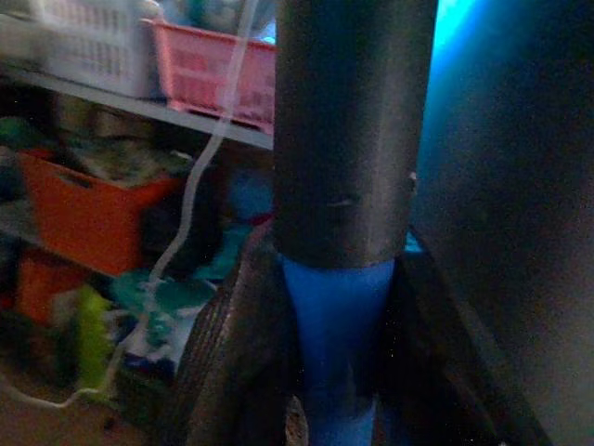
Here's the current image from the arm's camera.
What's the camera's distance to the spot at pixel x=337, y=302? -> ~63 mm
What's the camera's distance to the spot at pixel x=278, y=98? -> ~61 mm
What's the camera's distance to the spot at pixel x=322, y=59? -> ~55 mm
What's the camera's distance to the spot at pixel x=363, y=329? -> ~66 mm
